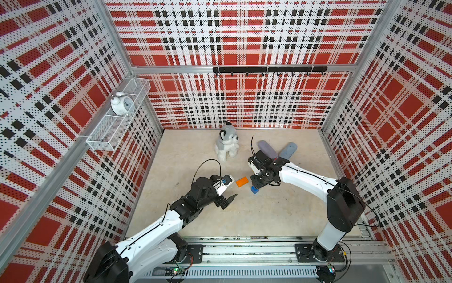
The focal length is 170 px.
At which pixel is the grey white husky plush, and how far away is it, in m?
(226, 145), 1.003 m
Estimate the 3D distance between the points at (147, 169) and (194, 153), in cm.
30.3
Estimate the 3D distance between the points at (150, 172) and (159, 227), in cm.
59.3
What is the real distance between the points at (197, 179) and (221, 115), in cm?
67.6
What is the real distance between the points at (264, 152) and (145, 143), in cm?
74.9
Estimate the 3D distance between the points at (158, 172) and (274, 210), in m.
0.692
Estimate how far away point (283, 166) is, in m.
0.615
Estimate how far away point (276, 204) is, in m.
0.898
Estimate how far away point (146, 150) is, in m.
1.090
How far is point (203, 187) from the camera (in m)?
0.600
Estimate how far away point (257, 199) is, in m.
0.913
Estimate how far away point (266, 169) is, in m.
0.660
